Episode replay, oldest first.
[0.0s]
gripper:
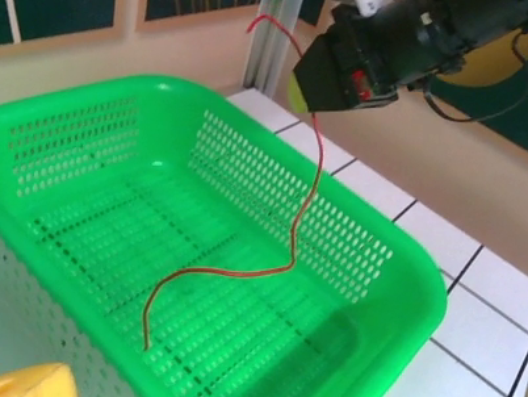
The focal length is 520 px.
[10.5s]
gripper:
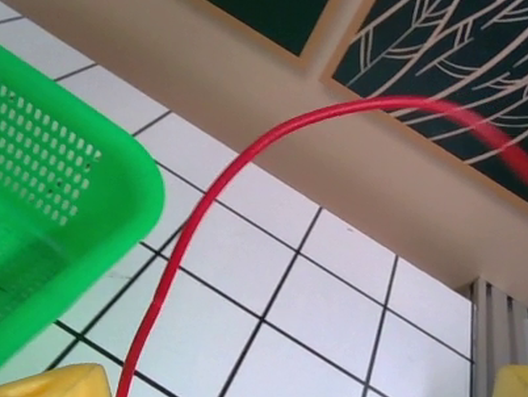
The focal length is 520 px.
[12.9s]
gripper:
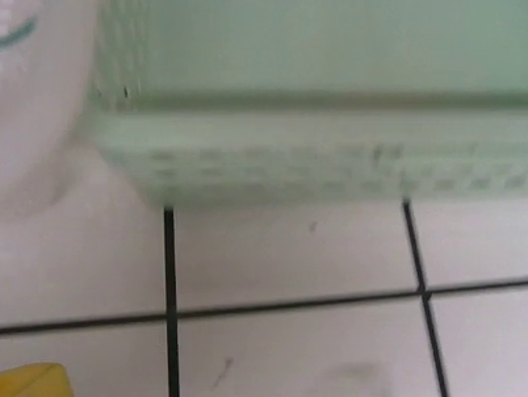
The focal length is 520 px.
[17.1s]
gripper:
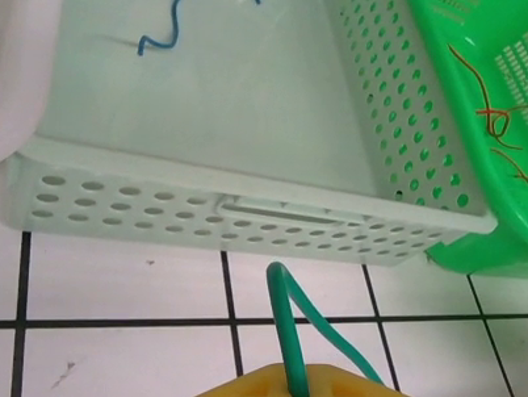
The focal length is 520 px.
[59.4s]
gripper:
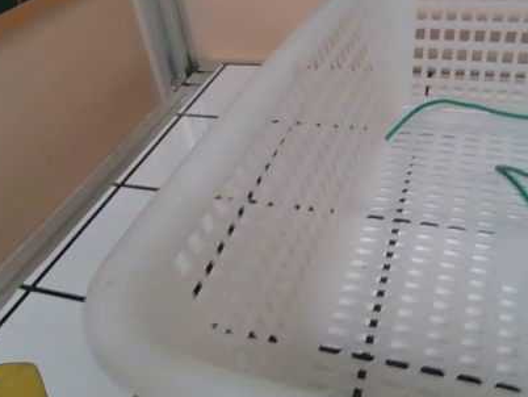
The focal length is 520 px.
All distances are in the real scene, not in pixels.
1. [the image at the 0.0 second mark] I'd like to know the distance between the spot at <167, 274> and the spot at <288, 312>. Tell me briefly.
11.5 centimeters
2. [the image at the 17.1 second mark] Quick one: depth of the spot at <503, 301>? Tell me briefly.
Close to 38.6 centimeters.
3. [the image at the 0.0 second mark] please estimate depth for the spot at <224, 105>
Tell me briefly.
Maybe 53.4 centimeters.
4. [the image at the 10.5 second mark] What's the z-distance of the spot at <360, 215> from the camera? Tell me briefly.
Close to 63.2 centimeters.
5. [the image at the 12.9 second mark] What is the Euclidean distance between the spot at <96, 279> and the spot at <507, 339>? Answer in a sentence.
I'd say 16.2 centimeters.
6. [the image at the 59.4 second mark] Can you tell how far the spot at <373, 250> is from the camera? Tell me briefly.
Maybe 29.1 centimeters.
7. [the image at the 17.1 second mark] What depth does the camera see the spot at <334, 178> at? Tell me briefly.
Roughly 36.3 centimeters.
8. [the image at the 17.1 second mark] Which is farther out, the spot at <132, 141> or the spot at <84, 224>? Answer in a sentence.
The spot at <132, 141> lies farther out.
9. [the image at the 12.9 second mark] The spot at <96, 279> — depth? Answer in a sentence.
It's 20.1 centimeters away.
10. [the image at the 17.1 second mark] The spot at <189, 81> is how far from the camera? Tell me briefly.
Estimated at 34.6 centimeters.
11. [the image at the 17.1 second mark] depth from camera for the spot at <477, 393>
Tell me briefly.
Roughly 32.5 centimeters.
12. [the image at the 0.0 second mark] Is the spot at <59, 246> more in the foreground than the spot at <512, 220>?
Yes.
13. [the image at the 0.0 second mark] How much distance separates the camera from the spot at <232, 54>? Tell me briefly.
Looks like 76.0 centimeters.
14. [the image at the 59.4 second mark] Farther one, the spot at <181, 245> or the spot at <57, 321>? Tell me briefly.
Farther: the spot at <57, 321>
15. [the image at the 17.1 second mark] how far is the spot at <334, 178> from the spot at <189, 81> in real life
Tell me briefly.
Best guess: 11.8 centimeters.
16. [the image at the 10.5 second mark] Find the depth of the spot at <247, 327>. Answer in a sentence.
That's 41.1 centimeters.
